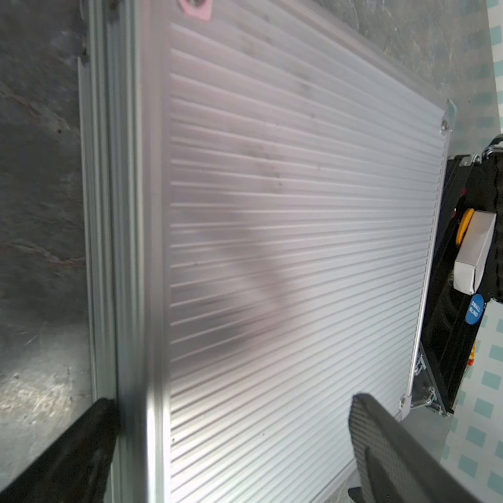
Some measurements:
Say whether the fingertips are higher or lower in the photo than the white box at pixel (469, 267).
Lower.
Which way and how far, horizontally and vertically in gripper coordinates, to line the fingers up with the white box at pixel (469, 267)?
27.7cm to the right / 8.1cm down.
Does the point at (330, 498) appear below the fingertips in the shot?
Yes.
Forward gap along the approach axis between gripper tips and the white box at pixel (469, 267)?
22.9cm.
